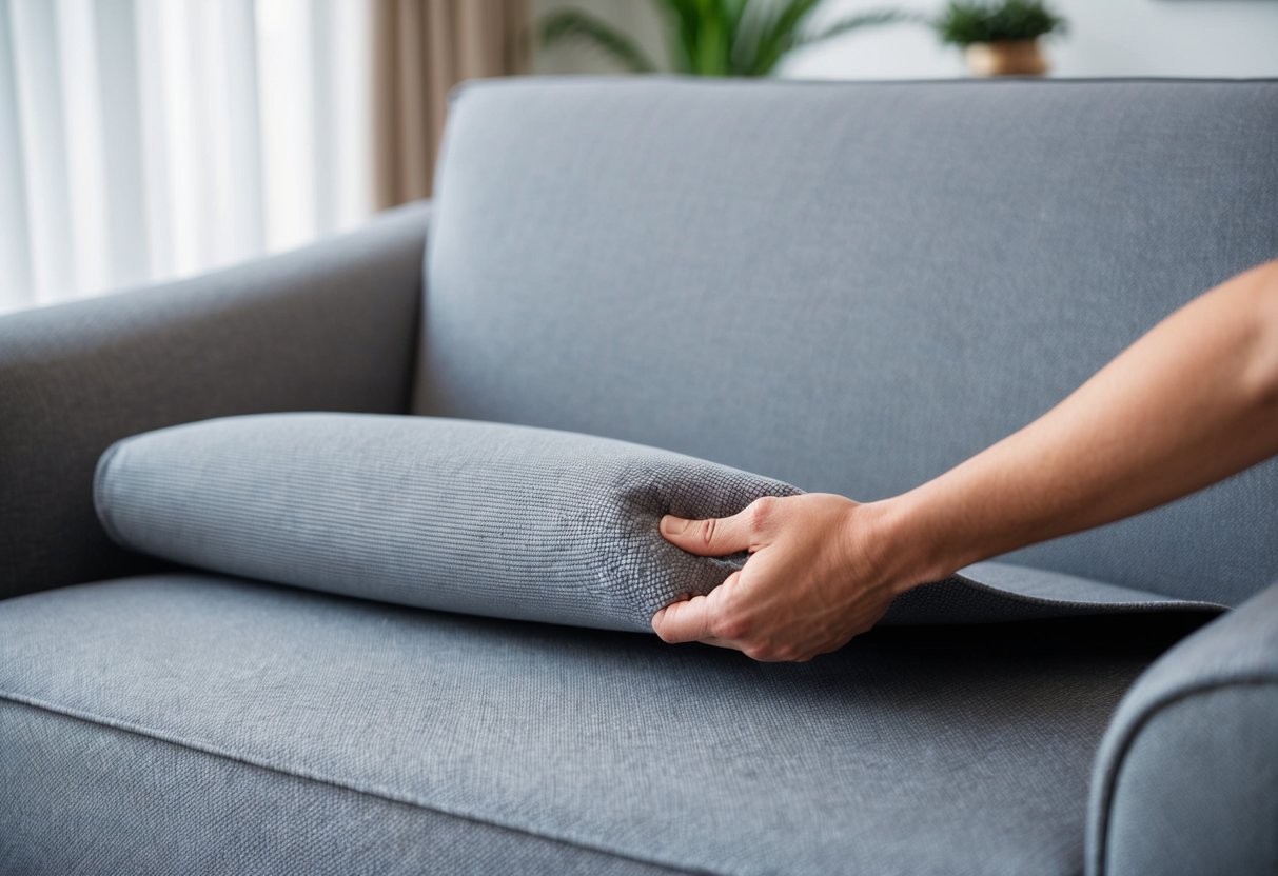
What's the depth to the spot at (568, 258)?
About 143.2 cm from the camera.
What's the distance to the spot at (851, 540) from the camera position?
About 95.2 cm from the camera.
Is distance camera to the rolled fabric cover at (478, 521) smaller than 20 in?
no
